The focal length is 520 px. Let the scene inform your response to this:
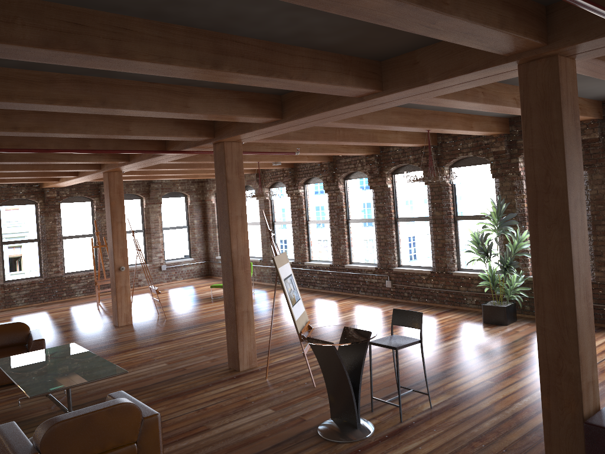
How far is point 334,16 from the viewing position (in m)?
3.45

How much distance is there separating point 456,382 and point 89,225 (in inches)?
472

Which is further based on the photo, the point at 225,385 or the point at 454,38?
the point at 225,385

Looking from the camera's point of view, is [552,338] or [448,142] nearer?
[552,338]

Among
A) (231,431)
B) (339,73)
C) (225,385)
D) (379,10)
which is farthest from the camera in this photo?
(225,385)

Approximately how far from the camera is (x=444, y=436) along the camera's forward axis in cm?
471

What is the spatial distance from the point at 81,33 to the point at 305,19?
4.54 feet

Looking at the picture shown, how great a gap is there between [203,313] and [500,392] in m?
6.95

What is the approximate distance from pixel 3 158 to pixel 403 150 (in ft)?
23.4

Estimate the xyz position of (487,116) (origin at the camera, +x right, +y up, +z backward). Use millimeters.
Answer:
(2996, 1391, -8465)

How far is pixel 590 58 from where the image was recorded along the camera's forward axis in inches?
150

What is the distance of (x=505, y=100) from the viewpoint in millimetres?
5988

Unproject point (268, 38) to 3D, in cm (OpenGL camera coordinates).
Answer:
(-25, 119, -380)

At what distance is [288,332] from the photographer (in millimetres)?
8960

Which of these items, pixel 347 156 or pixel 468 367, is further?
pixel 347 156

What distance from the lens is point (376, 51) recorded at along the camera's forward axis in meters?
4.31

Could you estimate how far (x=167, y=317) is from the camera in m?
11.0

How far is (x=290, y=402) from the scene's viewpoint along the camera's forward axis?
5784mm

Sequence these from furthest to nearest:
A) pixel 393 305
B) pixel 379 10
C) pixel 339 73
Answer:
pixel 393 305 > pixel 339 73 > pixel 379 10

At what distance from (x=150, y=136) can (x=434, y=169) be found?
3816mm

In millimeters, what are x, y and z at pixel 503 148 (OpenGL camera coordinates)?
(3376, 910, -8808)

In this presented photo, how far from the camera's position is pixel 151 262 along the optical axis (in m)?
15.9

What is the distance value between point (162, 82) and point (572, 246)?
3684 millimetres
